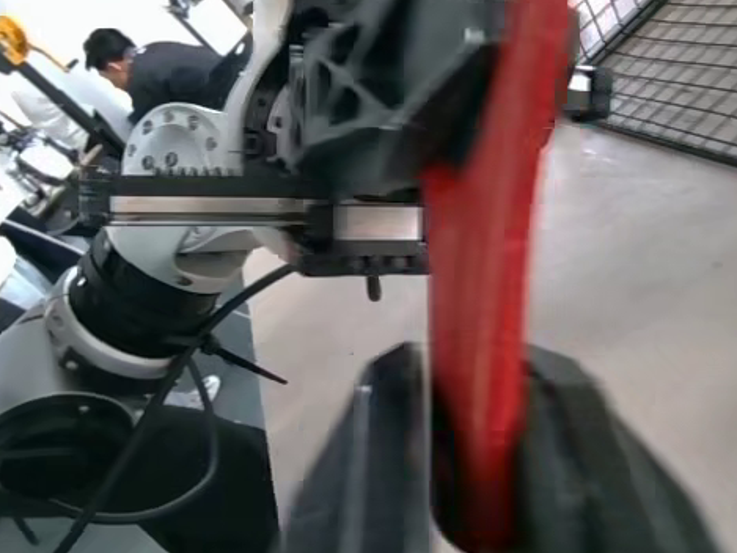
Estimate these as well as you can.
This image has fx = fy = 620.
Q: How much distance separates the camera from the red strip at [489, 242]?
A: 6.5 cm
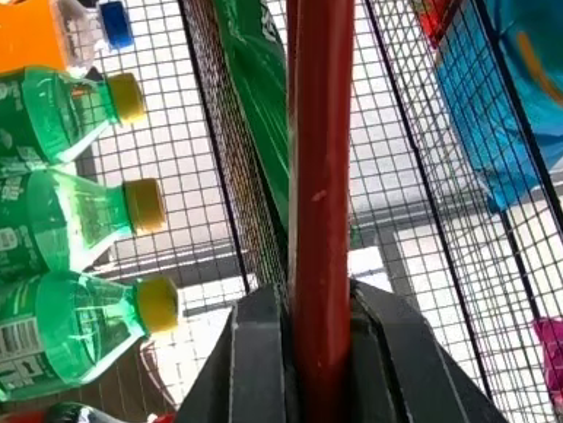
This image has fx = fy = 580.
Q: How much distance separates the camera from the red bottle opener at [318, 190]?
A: 6.9 cm
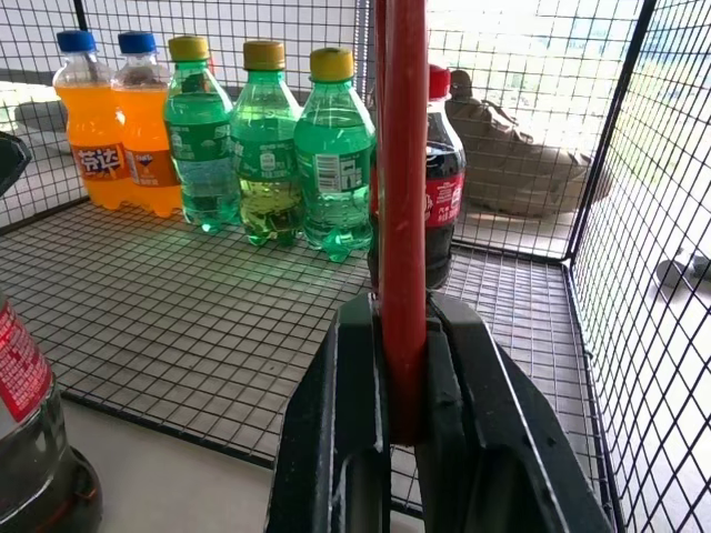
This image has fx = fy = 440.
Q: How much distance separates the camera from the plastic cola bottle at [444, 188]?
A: 26.7 cm
